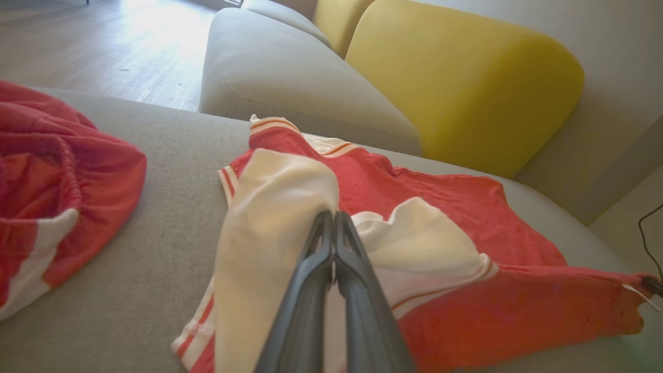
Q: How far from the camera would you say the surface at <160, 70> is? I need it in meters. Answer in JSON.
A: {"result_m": 1.241}
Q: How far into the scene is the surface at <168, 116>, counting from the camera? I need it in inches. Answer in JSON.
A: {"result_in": 10.9}
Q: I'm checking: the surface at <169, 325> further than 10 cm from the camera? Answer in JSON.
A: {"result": true}
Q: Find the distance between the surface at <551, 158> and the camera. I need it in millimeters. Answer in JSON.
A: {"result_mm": 710}
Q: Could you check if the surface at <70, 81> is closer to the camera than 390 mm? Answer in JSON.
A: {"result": false}
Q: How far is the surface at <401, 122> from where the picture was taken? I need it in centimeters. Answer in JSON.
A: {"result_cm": 73.5}
